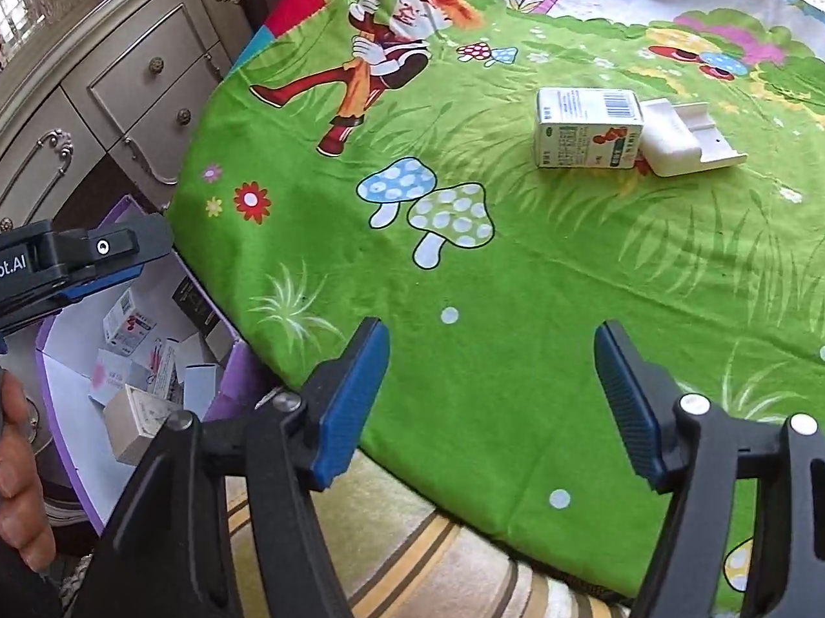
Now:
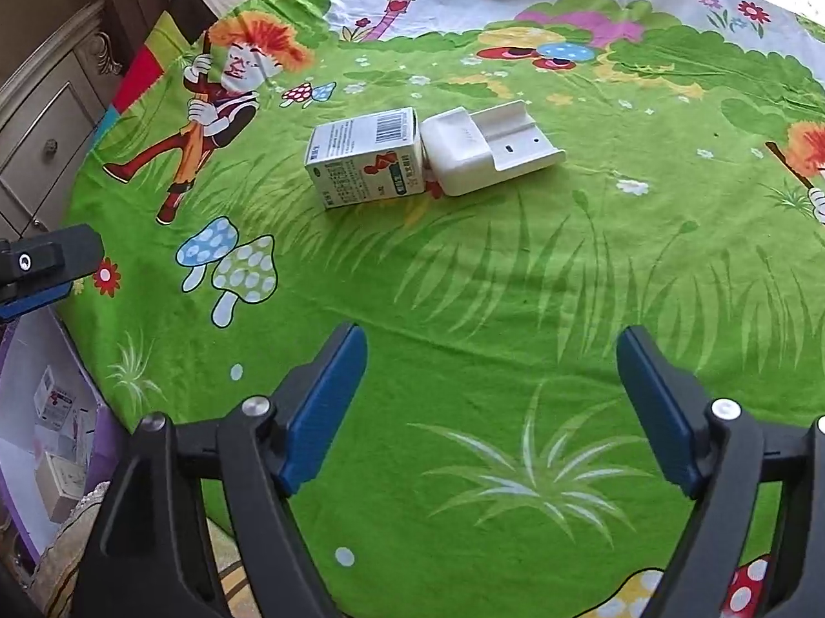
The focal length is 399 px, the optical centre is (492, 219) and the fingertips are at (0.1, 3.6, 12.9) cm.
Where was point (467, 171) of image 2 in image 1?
[681, 158]
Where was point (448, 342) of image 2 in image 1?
[667, 301]
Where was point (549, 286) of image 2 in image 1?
[740, 265]
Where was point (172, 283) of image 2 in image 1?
[353, 217]
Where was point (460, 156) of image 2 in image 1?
[673, 143]
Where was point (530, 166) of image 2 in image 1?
[722, 162]
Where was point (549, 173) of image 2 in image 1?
[731, 171]
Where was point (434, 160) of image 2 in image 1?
[647, 142]
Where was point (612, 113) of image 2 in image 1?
[770, 129]
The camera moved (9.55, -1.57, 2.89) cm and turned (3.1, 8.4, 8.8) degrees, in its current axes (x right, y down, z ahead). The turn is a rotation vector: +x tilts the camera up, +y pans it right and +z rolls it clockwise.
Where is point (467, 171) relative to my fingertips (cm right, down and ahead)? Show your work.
Match in image 1: (681, 158)
Lens distortion: too large to triangulate
Depth ~ 22.9 cm
Right of the camera = (x - centre x) * depth / focal length = (467 - 492) * 22.9 / 399 = -1.4 cm
Down from the camera = (y - centre y) * depth / focal length = (171 - 219) * 22.9 / 399 = -2.8 cm
Offset = (right, down, depth) - fingertips = (-1.4, -2.8, 22.9) - (0.1, 3.6, 12.9) = (-1.5, -6.4, 10.0) cm
Between the fingers? no
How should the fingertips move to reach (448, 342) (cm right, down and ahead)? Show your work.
Match in image 1: (667, 301)
Lens distortion: too large to triangulate
Depth ~ 18.6 cm
Right of the camera ~ -2.1 cm
Down from the camera ~ 6.0 cm
Offset = (right, down, depth) - fingertips = (-2.1, 6.0, 18.6) - (0.1, 3.6, 12.9) = (-2.2, 2.4, 5.7) cm
Between the fingers? no
